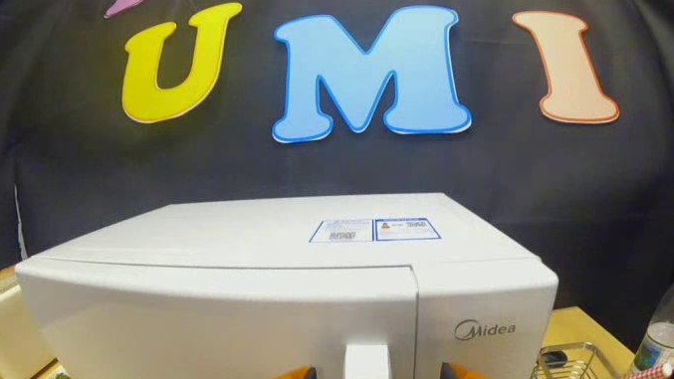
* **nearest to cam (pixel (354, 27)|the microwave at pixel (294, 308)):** The microwave at pixel (294, 308).
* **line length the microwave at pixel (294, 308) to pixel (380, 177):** 45.2cm.
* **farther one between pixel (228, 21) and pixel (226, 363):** Pixel (228, 21).
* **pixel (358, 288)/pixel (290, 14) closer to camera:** Pixel (358, 288).
